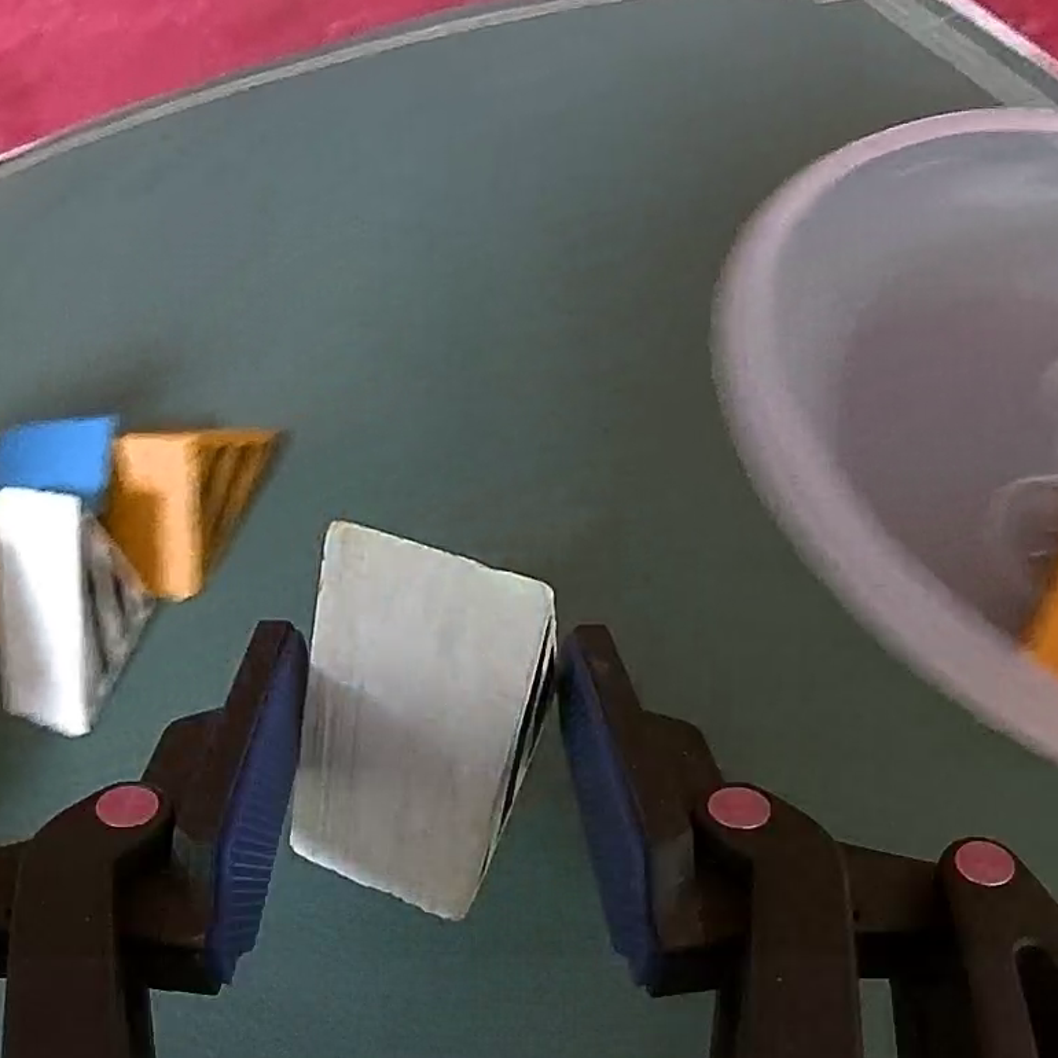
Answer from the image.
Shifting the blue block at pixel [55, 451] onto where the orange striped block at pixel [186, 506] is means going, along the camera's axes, 38 mm to the right, 13 mm down and 4 mm back.
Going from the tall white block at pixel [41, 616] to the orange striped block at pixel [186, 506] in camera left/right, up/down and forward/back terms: 33 mm to the right, 26 mm up and 20 mm forward.
